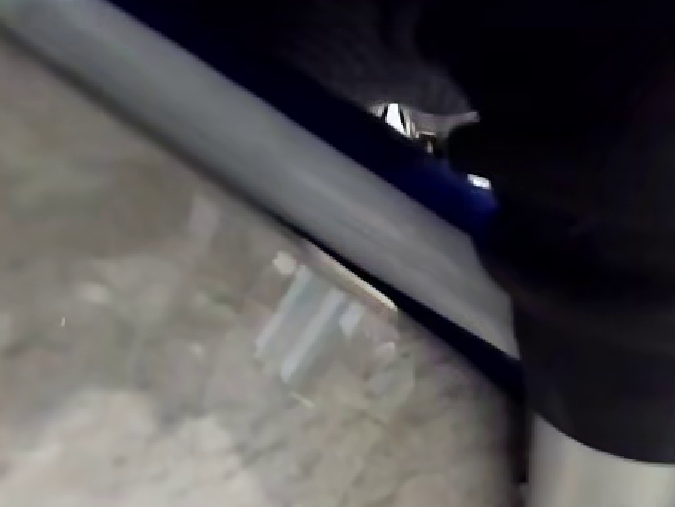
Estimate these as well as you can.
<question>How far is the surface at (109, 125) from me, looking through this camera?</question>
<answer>Depth: 9.4 cm.</answer>
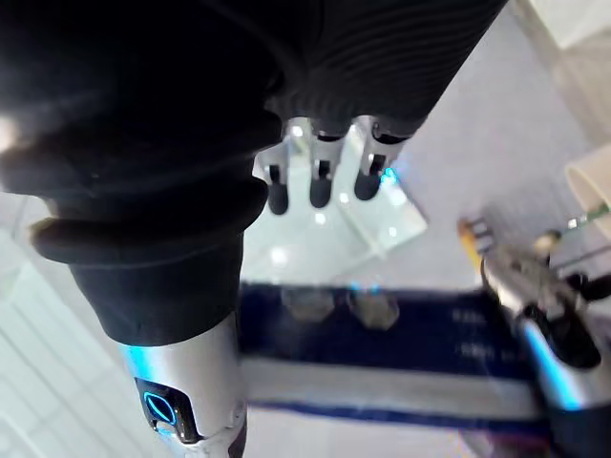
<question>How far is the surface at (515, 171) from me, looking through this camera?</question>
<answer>Depth: 57.3 cm.</answer>
